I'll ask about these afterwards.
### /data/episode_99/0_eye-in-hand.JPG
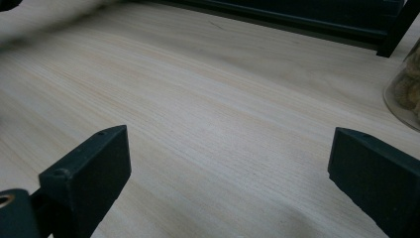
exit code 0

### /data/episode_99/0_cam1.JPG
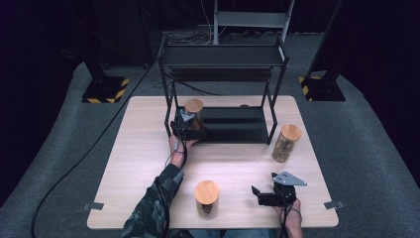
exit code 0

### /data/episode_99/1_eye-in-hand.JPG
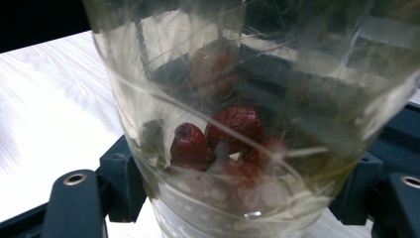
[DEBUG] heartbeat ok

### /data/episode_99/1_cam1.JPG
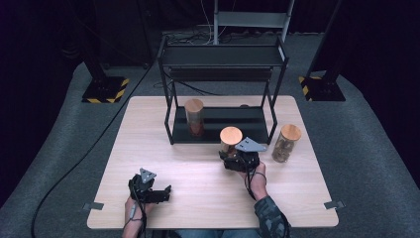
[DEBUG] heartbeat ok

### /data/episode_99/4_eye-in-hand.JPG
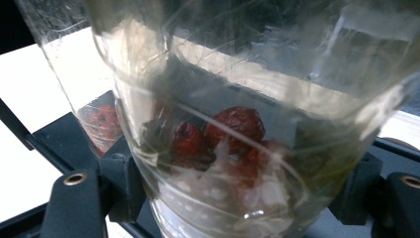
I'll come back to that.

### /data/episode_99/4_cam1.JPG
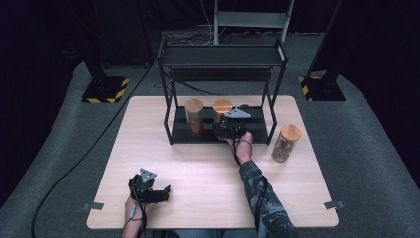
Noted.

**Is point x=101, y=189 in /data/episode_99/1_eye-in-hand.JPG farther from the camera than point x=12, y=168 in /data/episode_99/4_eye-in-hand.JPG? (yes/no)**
no

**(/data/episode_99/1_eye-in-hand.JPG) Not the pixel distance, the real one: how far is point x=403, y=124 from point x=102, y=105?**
roughly 36.3 cm

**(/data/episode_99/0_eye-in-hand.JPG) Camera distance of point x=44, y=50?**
roughly 23.9 cm

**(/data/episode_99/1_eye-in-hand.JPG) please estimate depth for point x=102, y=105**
roughly 27.0 cm

